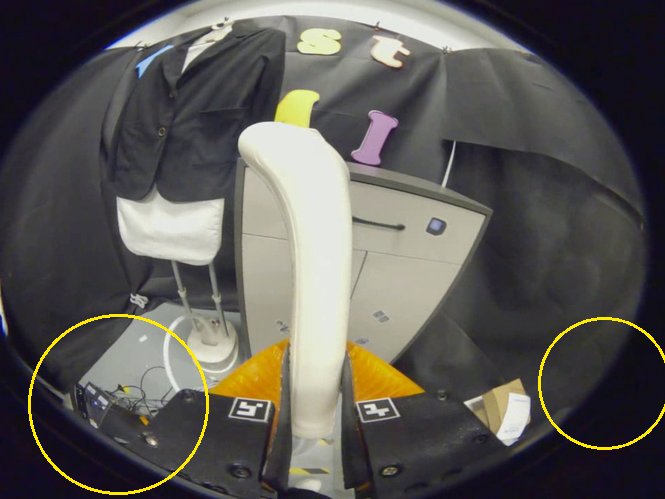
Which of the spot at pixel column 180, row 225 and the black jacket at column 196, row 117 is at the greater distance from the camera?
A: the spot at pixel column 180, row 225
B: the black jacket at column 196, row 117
A
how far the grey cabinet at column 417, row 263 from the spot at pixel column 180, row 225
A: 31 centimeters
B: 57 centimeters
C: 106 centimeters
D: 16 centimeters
B
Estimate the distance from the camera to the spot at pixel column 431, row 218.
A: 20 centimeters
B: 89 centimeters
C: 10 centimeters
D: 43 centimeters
D
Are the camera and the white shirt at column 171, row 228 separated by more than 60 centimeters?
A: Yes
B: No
B
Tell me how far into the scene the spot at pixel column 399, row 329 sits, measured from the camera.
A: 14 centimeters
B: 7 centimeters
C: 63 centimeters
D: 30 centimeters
C
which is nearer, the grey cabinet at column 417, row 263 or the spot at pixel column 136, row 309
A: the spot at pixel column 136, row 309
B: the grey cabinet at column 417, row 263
B
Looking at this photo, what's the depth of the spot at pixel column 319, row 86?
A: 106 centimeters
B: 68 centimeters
B
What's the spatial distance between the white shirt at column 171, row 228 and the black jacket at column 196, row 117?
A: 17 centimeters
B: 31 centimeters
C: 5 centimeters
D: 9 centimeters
B
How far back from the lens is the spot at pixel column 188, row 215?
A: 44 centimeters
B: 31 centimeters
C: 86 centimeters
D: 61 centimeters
A
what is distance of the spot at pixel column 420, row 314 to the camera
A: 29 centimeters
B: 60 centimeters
B
